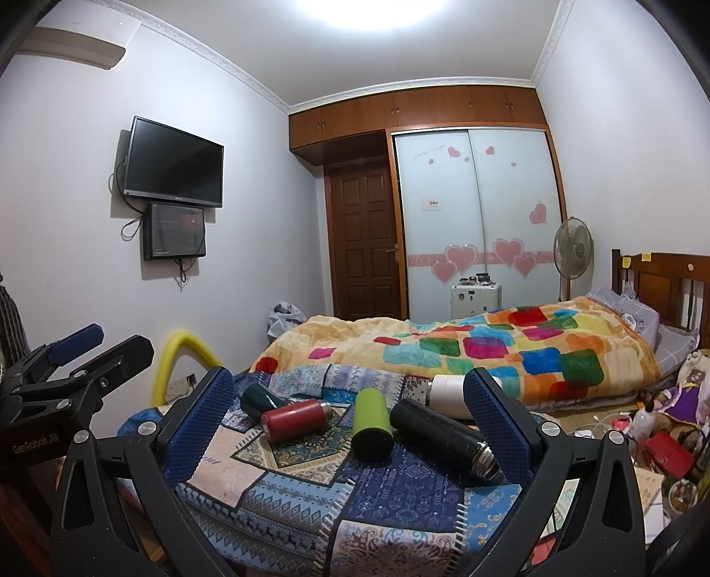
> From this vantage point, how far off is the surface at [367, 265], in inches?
approx. 121.5in
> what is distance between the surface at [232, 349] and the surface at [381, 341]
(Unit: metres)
approx. 1.218m
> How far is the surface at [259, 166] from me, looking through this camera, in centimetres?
approx. 206.7cm
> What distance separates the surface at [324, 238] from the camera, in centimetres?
approx. 321.0cm
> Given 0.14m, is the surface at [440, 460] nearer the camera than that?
no
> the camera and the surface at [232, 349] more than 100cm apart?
yes
